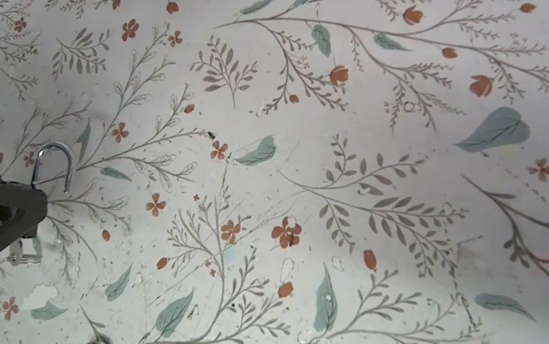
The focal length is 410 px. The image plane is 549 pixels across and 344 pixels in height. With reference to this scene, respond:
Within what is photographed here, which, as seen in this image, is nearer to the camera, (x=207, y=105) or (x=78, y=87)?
(x=207, y=105)

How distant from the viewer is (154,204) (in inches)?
10.63

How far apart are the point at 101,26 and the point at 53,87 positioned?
0.201ft

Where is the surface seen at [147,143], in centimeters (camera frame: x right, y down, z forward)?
(-9.0, -1.9, 28.3)

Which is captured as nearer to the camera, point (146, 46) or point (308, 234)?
point (308, 234)

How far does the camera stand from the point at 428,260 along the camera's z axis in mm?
208

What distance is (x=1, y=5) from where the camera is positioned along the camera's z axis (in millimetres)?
375

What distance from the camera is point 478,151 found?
0.691ft

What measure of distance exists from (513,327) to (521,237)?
1.53 inches

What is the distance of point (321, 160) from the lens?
0.780 feet

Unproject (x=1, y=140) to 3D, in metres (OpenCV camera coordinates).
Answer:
(-0.228, -0.026, 0.333)

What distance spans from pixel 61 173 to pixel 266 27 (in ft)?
0.603

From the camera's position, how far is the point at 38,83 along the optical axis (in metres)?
0.333

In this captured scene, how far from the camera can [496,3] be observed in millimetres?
223

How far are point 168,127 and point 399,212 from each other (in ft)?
0.529

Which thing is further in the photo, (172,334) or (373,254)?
(172,334)

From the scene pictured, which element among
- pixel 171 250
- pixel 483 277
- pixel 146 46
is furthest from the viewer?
pixel 146 46

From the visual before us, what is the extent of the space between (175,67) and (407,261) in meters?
0.196

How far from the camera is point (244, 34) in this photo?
10.82 inches

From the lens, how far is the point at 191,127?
27.3cm

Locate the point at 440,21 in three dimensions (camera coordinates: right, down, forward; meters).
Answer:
(0.096, -0.082, 0.231)

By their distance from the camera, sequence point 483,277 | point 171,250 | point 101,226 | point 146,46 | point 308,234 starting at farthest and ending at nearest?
point 146,46
point 101,226
point 171,250
point 308,234
point 483,277

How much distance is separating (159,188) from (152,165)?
0.057 feet
